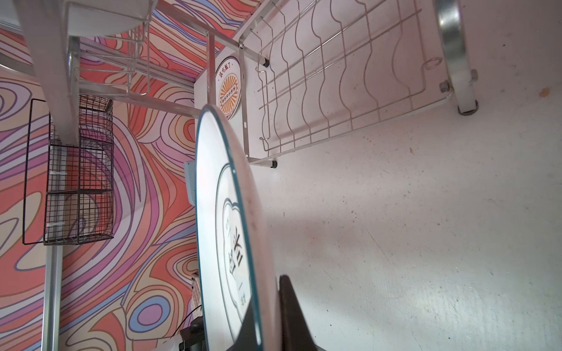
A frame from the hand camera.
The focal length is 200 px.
Q1. what depth is the surface at [156, 27] at
A: 88.1 cm
B: 59.8 cm
A1. B

Q2. How far back is the surface at [173, 238] relative to the surface at [213, 276], as seen by the camera?
A: 54.4 cm
B: 30.4 cm
A2. A

Q3. What's the 3D distance the surface at [213, 276] to the surface at [198, 148]?
A: 7.3 cm
B: 11.6 cm
C: 18.2 cm
D: 28.6 cm
A3. B

Q4. What's the distance from my viewpoint to the surface at [384, 259]?
A: 27.5 cm
B: 17.8 cm
C: 11.5 cm
D: 7.5 cm
A4. A

Q5. Looking at this photo, what's the depth of the surface at [198, 148]?
A: 17.8 cm
B: 48.6 cm
C: 29.4 cm
D: 80.2 cm
A5. A

